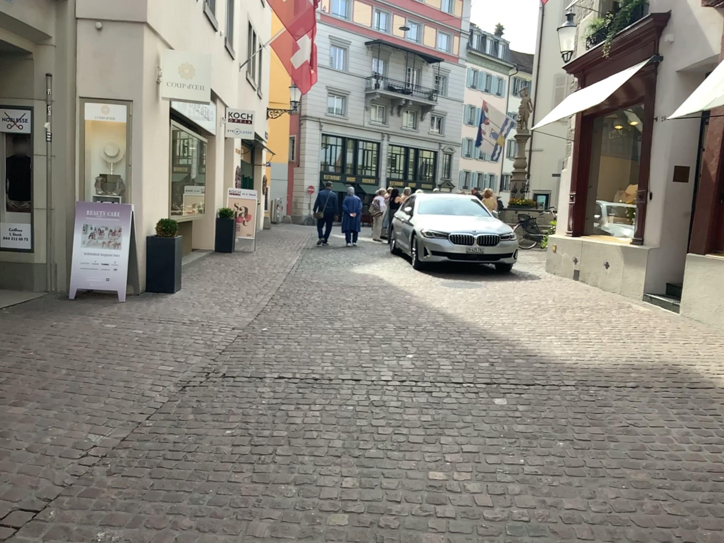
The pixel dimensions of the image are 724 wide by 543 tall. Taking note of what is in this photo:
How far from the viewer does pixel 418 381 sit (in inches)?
171

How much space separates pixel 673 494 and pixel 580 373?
184 centimetres

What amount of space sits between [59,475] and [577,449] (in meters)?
2.60

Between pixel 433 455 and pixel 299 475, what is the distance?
0.70m

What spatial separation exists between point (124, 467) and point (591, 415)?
2659 mm

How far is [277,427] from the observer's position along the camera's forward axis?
3516 millimetres

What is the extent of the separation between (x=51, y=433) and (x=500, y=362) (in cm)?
321

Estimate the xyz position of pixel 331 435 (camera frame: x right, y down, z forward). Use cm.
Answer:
(-14, 91, 339)

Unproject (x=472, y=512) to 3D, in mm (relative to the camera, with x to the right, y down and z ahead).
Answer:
(498, 1029, 2600)

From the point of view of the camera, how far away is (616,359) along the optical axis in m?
4.99

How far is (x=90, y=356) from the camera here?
480 centimetres

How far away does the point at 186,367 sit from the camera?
15.2 ft

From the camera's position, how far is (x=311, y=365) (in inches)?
187

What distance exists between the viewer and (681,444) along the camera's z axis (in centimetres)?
330

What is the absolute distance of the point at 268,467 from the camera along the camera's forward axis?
3018mm

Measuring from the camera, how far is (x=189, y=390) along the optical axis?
414 centimetres

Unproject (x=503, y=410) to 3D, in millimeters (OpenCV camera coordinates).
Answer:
(917, 861, 3779)
